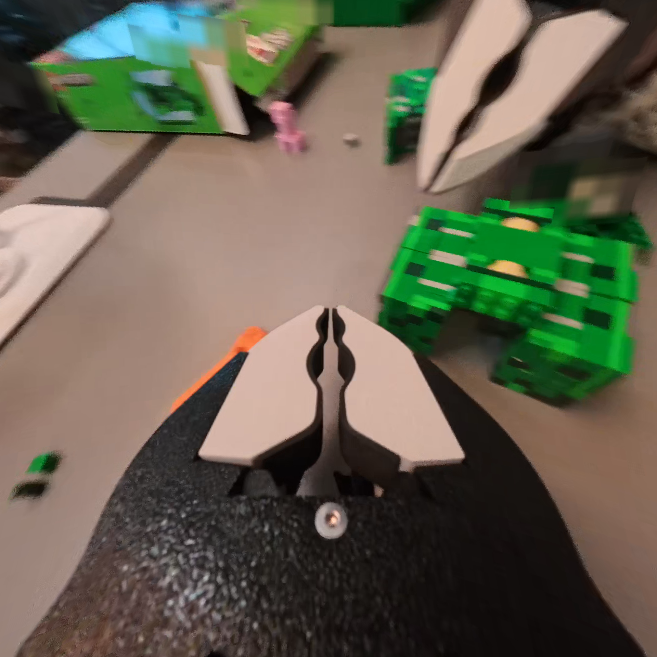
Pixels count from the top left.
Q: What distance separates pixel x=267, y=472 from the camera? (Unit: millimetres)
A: Depth: 60 millimetres.
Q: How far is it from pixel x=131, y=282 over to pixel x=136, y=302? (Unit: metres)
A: About 0.026 metres, straight-line.
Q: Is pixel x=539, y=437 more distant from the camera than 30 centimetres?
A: no
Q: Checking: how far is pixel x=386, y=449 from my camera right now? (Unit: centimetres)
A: Around 6.5 centimetres.
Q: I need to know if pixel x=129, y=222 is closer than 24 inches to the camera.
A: yes
